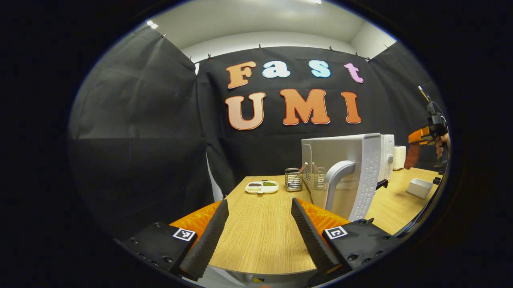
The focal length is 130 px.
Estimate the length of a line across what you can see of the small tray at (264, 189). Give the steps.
True size ≈ 15.9 cm
Edges: (245, 187), (277, 187)
Size in pixels = 277 - 245 = 32 px
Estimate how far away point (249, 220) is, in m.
0.333
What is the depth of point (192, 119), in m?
0.915
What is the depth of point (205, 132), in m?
1.021
